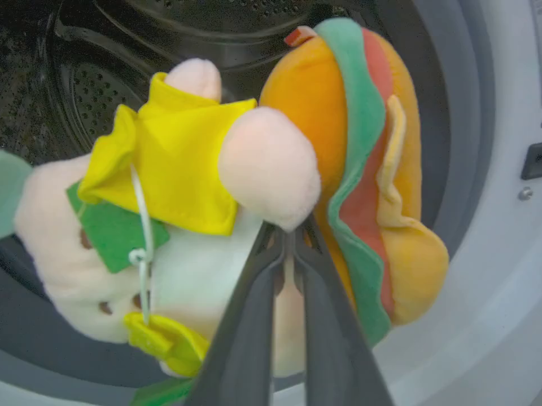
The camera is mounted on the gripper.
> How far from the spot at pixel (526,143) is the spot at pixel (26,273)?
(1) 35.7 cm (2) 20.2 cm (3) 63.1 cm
(1) 35.7 cm
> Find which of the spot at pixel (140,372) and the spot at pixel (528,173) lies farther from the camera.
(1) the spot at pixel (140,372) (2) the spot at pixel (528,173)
(1) the spot at pixel (140,372)
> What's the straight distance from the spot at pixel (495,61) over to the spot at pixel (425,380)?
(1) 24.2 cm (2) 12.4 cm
(1) 24.2 cm
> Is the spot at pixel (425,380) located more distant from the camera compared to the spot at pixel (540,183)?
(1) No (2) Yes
(2) Yes
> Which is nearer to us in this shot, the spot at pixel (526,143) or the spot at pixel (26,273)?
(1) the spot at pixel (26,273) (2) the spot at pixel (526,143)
(2) the spot at pixel (526,143)
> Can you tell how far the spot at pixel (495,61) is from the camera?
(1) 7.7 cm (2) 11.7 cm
(2) 11.7 cm
